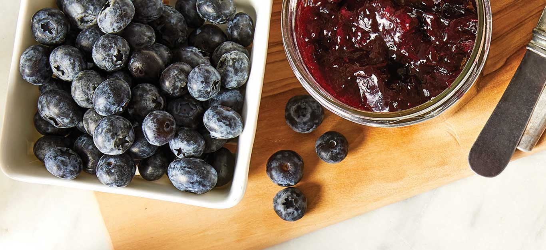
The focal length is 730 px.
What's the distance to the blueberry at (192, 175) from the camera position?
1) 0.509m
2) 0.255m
2
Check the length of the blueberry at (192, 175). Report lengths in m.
0.018m.
